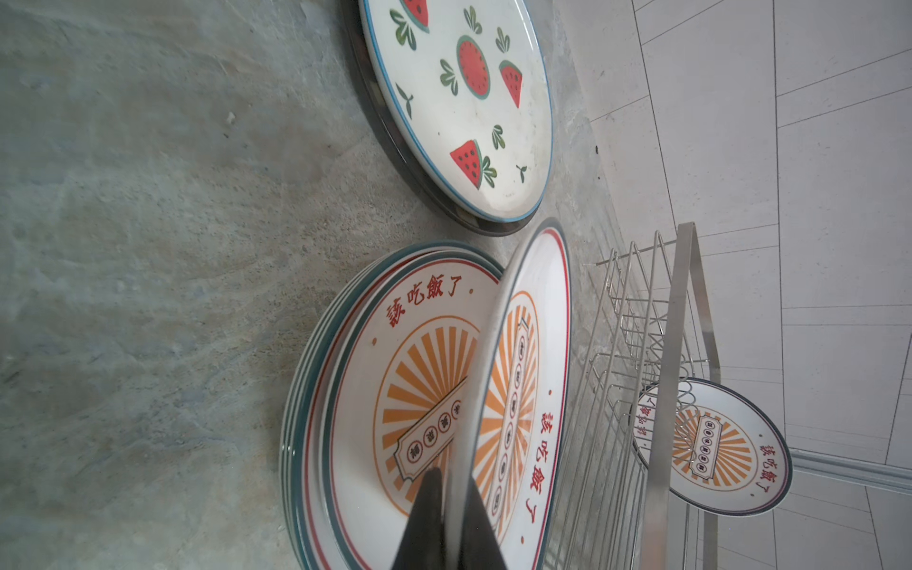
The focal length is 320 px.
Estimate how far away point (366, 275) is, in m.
0.15
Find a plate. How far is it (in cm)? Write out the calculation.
Position in the image: (733, 458)
Edges: (727, 515), (739, 394)
Apparent size = √((739 - 727)² + (515 - 394)²) = 122 px
Real size ≈ 16.3 cm
Depth = focal length × real size / apparent size = 320 × 16.3 / 122 = 42.8 cm
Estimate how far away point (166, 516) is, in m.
0.12
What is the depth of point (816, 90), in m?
0.38
